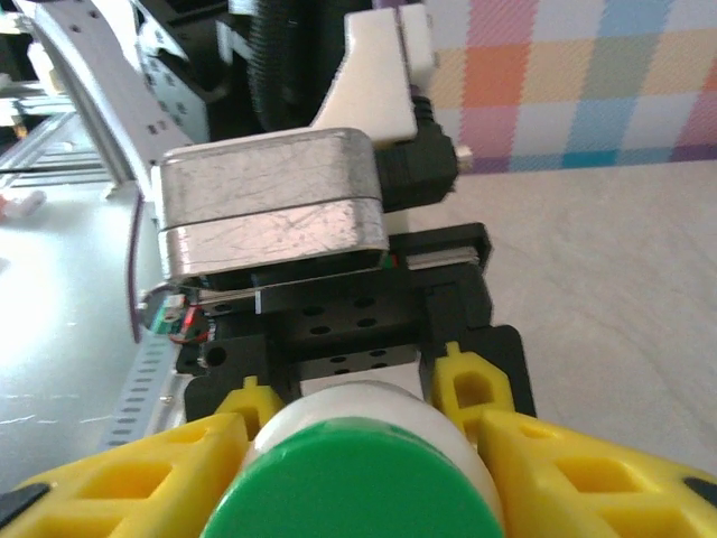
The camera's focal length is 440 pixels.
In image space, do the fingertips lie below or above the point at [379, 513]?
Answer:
above
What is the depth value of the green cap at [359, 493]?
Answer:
0.058 metres
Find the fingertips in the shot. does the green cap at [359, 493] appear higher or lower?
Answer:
lower
